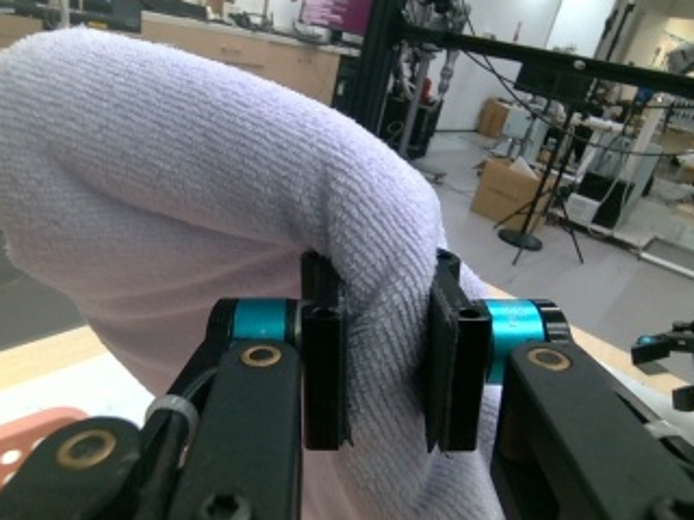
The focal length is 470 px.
How far does the camera sit from the spot at pixel (374, 339)?
Answer:
0.08 m.
Guess how far the spot at pixel (541, 135) is from the lens.
Answer:
3.85 m.
What is the Euclidean distance between the spot at pixel (541, 135) and the spot at pixel (3, 120)?
Answer:
4.21 m.
Could you check which is nearer to the camera, the spot at pixel (577, 243) or the spot at pixel (217, 200)?
Answer:
The spot at pixel (217, 200).
What's the camera's distance to the spot at pixel (3, 120)?
Answer:
0.08 m.
